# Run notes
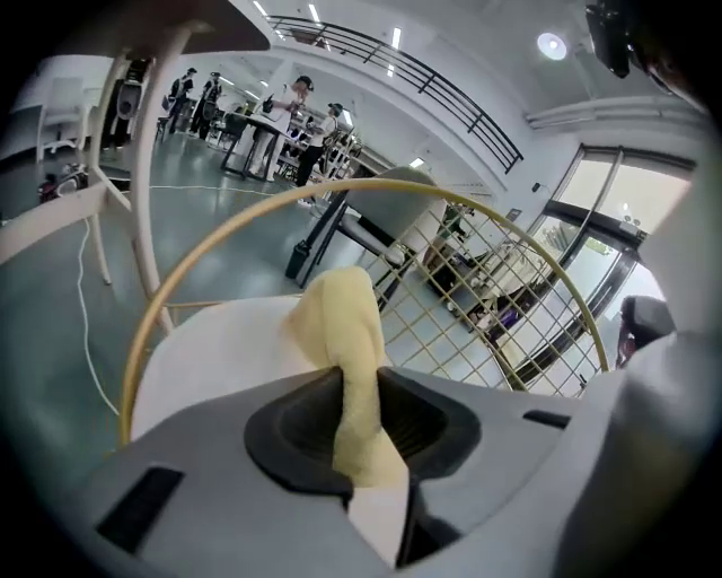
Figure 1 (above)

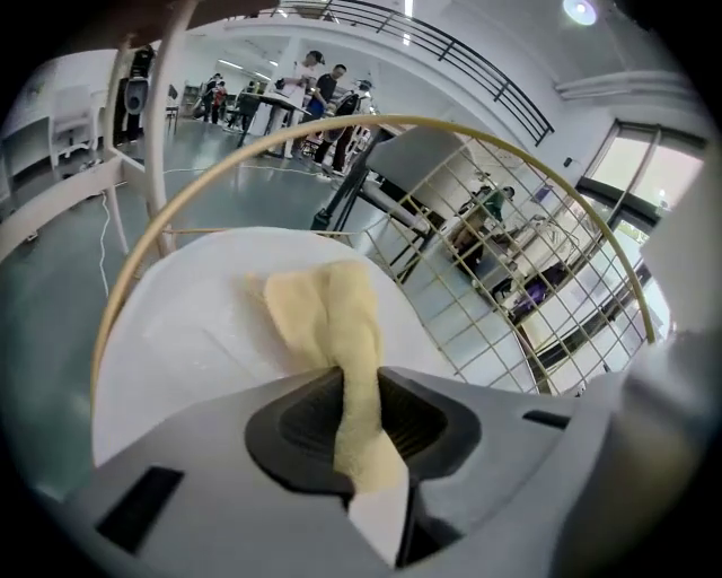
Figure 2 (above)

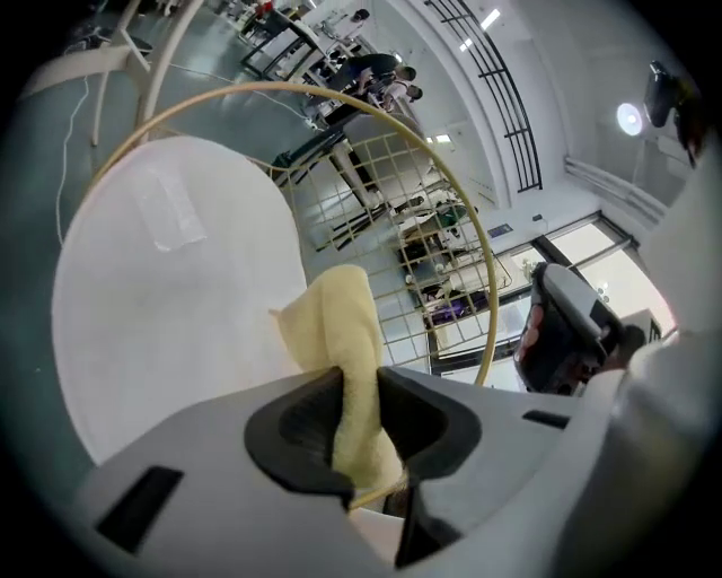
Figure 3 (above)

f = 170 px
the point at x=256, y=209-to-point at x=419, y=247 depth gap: 8ft
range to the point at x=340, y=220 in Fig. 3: 5ft
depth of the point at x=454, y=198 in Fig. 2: 2ft
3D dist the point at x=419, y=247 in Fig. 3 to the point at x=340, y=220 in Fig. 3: 6ft
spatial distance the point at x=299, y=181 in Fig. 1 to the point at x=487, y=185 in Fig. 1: 13ft
